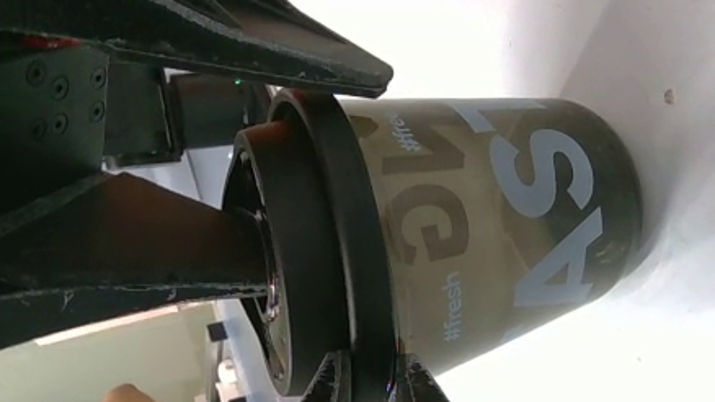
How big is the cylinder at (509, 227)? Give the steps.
Physical span ≈ 6.2 cm
Endpoints: (479, 101), (534, 328)
Apparent span = sqrt((534 - 479)^2 + (328 - 101)^2) = 234 px
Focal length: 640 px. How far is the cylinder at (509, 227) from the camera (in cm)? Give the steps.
Distance from the camera = focal length * physical span / apparent span = 640 * 6.2 / 234 = 17.0 cm
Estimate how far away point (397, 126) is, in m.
0.151
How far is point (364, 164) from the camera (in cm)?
14.1
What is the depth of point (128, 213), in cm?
17.8
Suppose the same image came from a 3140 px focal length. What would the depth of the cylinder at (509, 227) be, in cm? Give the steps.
Distance from the camera = focal length * physical span / apparent span = 3140 * 6.2 / 234 = 83.2 cm
